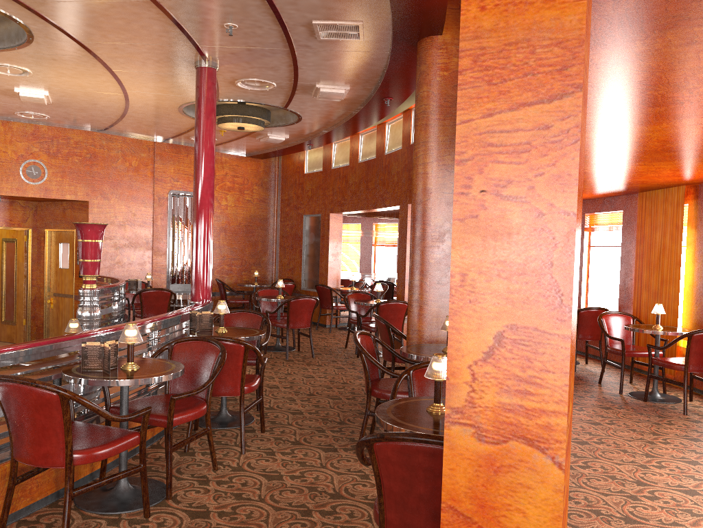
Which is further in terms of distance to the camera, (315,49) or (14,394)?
(315,49)

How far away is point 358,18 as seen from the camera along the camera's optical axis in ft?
15.5

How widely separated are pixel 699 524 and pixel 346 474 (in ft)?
6.54

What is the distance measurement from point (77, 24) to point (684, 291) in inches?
262

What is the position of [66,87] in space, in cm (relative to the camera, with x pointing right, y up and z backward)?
(-335, 217, -716)

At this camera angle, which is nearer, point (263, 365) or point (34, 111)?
point (263, 365)

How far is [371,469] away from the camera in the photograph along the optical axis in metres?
3.94

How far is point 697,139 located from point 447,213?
181cm

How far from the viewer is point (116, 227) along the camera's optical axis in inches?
396

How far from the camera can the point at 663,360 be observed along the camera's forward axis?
587cm

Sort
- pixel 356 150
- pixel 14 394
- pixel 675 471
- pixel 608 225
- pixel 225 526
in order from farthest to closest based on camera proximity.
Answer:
pixel 356 150 > pixel 608 225 > pixel 675 471 > pixel 225 526 > pixel 14 394

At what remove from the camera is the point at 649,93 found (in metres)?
3.07

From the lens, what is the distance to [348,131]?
900cm

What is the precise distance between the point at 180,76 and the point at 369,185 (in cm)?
379

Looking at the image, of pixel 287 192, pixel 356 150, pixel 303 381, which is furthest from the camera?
pixel 287 192

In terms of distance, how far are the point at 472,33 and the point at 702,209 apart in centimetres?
628

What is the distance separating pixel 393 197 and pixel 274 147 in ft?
10.5

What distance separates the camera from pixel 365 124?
27.6 ft

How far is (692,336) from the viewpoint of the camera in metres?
5.55

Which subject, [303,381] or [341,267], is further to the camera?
[341,267]

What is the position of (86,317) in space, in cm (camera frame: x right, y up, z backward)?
(-305, -52, -699)

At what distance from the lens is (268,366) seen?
725cm

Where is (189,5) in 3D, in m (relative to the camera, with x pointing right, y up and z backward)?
(-1.22, 2.00, -4.57)
